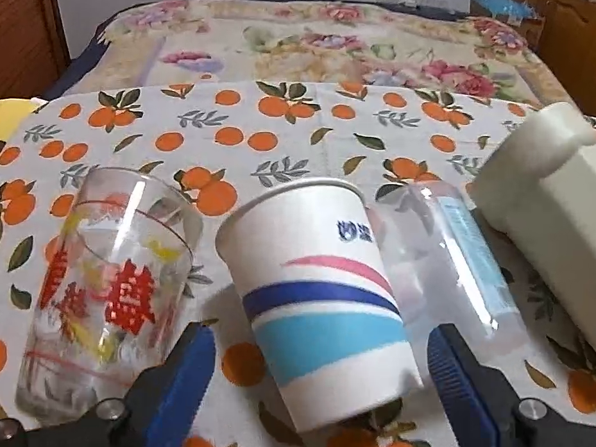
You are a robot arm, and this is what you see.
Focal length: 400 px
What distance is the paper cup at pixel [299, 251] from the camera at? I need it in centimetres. 13.8 cm.
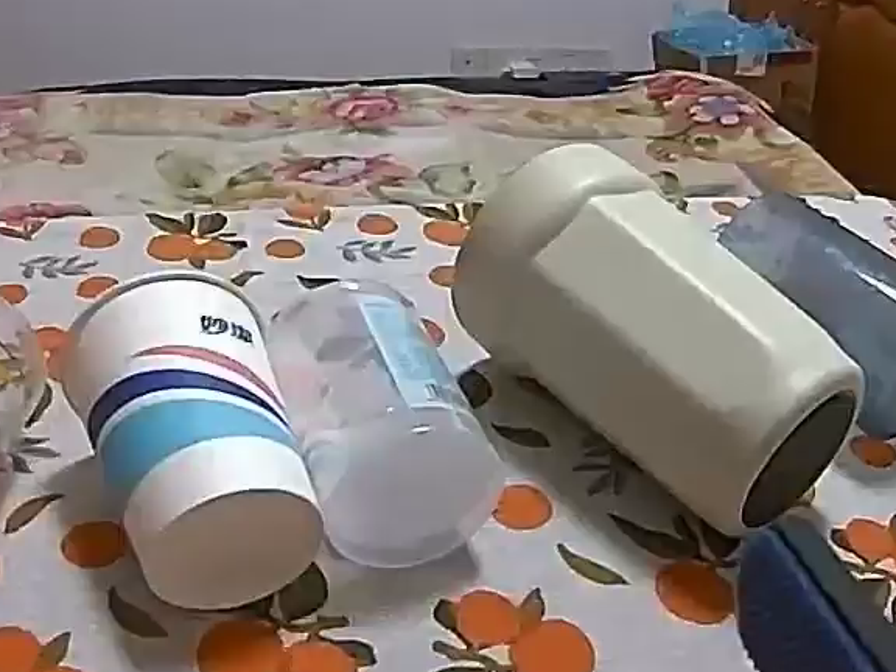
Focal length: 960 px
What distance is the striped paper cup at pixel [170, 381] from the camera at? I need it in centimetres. 26.0 cm.
